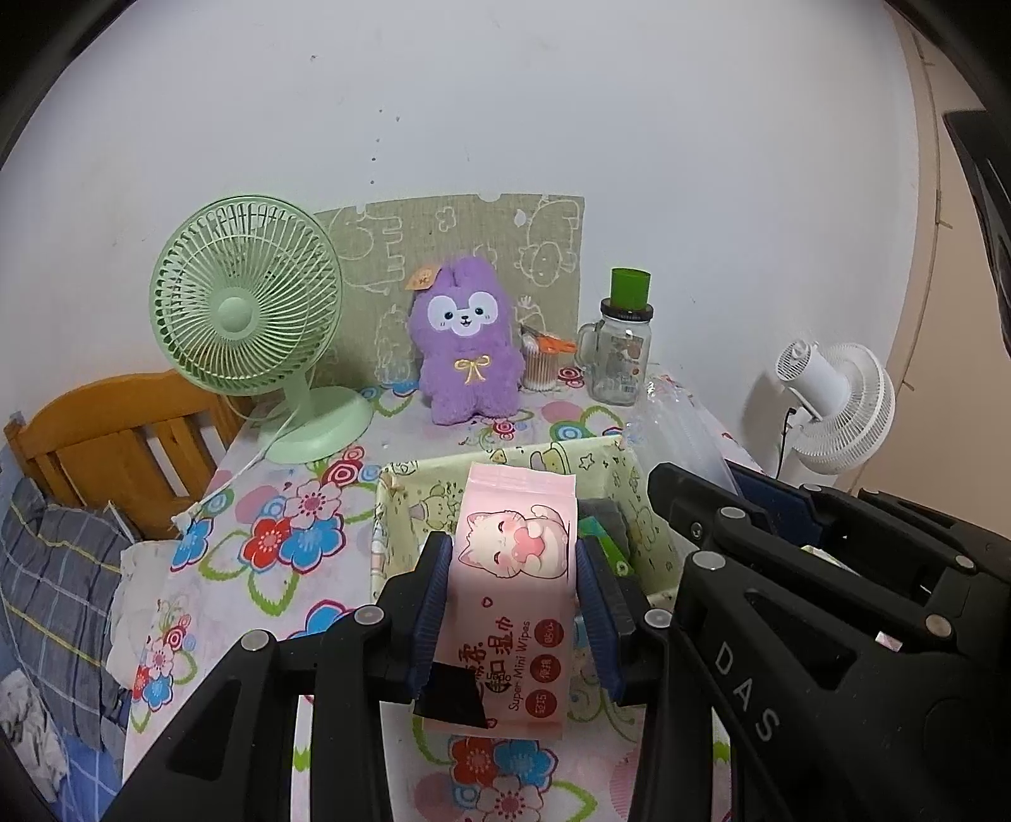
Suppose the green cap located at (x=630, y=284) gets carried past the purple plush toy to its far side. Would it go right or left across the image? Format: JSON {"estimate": "left"}
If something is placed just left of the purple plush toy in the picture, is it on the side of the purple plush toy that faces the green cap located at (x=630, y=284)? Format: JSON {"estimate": "no"}
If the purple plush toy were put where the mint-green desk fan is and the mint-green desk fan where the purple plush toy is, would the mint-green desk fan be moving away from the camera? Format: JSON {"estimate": "yes"}
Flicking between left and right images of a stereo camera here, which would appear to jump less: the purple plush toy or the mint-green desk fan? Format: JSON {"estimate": "the purple plush toy"}
